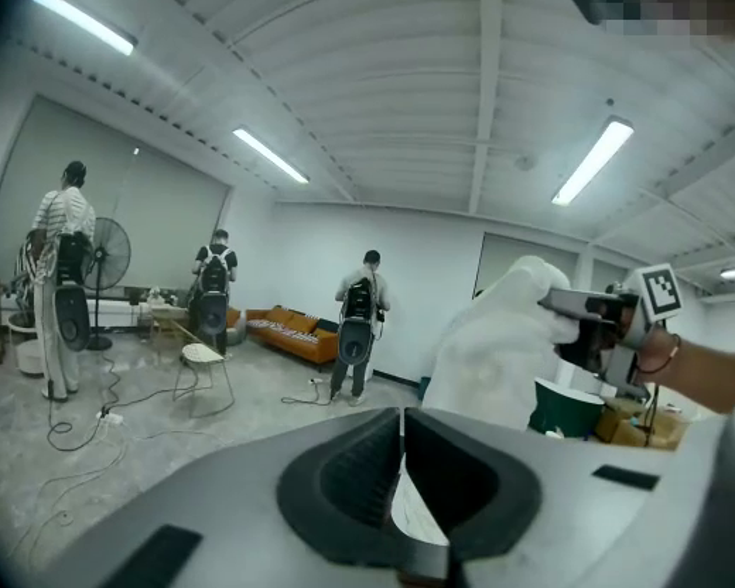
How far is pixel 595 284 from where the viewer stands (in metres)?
2.172

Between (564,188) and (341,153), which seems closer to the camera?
(564,188)

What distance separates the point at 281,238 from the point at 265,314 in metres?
1.546

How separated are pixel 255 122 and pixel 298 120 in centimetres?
61.8

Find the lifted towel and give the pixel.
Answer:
[499,347]

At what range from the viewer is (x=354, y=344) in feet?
6.976

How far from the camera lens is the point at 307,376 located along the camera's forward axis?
8.986 feet

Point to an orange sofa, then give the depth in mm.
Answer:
(289,332), 3322 mm

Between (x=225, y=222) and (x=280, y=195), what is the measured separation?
1.315 metres

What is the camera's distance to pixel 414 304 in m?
3.150

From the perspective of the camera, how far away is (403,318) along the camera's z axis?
3195 millimetres

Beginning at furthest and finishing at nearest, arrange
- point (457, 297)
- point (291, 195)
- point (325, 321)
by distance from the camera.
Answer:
1. point (291, 195)
2. point (325, 321)
3. point (457, 297)

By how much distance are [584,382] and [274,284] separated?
5.702 metres

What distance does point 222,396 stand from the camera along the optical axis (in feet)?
5.883

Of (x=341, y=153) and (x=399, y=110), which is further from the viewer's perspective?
(x=341, y=153)

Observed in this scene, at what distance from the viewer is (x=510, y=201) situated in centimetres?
238.6

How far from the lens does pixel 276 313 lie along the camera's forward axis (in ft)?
12.569

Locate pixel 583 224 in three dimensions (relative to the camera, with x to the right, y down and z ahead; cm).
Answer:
(301.8, -105.0, 206.7)

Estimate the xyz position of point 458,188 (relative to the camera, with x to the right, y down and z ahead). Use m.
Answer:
(1.206, -1.457, 2.577)
